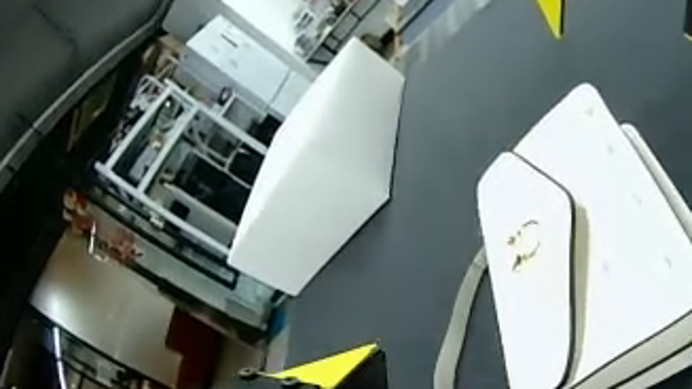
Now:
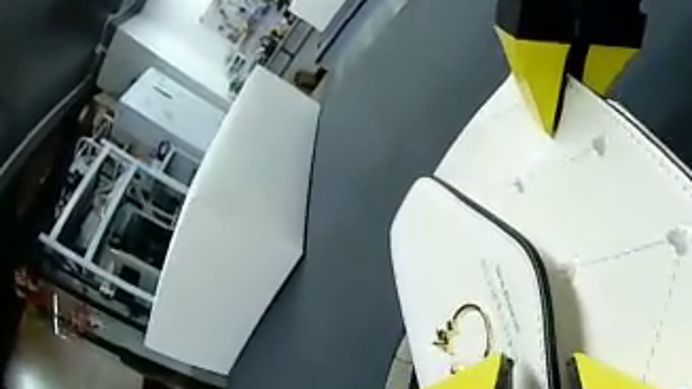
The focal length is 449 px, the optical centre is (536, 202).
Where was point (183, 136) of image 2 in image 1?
[245, 84]
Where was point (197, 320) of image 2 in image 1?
[285, 243]
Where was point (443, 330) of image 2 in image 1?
[516, 234]
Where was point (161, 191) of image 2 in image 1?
[217, 134]
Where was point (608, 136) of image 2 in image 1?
[622, 137]
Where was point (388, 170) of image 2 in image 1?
[471, 139]
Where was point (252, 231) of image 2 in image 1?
[349, 174]
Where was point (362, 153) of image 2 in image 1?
[448, 123]
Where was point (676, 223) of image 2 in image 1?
[645, 184]
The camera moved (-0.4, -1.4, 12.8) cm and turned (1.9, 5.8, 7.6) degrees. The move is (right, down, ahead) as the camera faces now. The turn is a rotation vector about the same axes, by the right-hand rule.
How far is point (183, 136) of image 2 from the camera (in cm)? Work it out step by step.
Match in image 1: (245, 84)
Lens distortion: too large to triangulate
Depth by eye ≈ 354.2 cm
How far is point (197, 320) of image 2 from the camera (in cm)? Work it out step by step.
Match in image 1: (285, 243)
Lens distortion: too large to triangulate
Depth by eye ≈ 45.0 cm
